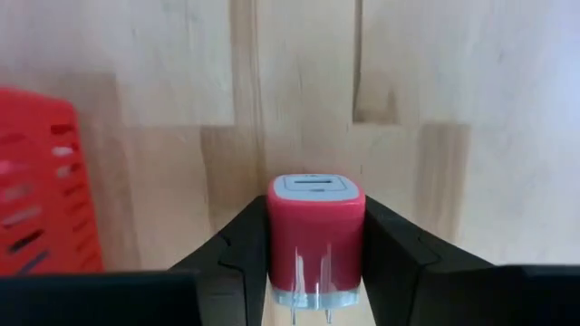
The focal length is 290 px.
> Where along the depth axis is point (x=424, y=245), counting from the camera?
2.6 in
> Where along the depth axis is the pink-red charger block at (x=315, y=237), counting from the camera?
3.4 in
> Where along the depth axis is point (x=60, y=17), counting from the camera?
4.4 in
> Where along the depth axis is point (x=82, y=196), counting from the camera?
4.3 in
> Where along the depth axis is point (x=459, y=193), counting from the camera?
4.8 in
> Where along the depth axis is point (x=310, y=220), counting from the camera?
3.4 in
